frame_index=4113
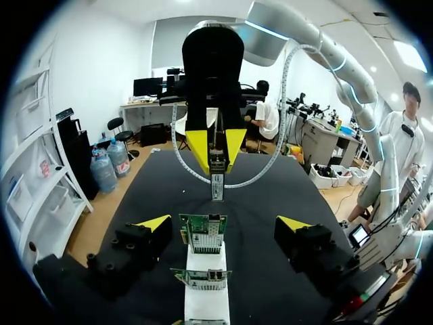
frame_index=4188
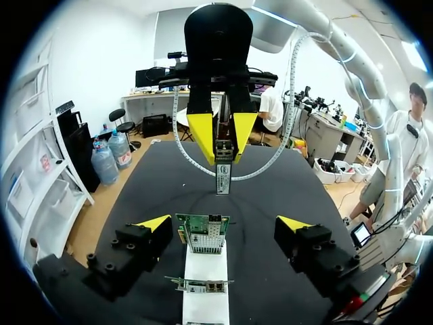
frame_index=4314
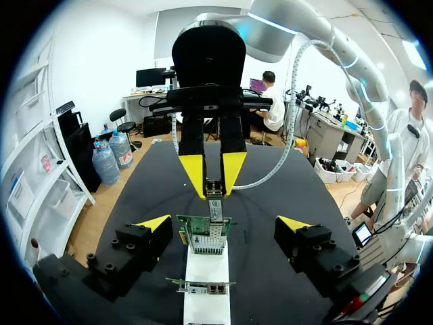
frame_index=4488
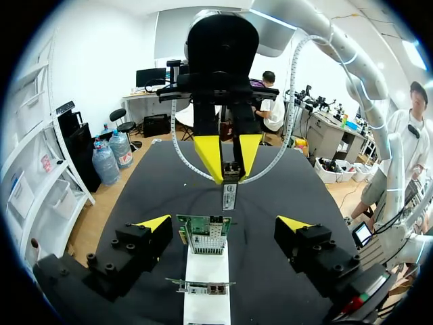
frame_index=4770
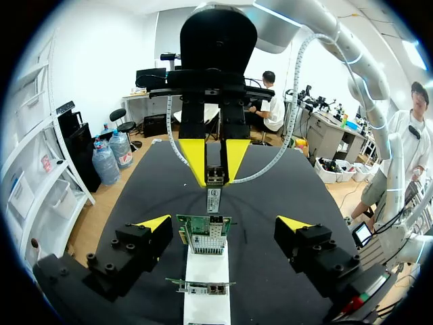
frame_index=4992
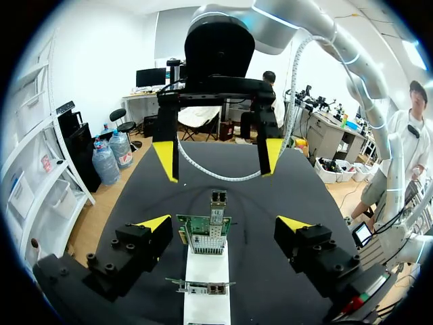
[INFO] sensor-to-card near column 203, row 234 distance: 18 cm
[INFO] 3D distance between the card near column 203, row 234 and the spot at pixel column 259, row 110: 17 cm
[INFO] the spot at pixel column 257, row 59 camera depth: 216 cm
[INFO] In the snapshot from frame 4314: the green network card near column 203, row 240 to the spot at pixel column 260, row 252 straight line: 15 cm
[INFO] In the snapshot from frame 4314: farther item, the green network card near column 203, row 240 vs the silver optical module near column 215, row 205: the green network card
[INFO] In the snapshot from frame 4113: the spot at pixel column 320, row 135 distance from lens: 150 cm
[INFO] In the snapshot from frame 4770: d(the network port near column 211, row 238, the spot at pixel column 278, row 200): 26 cm
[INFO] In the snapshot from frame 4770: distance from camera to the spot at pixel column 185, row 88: 13 cm
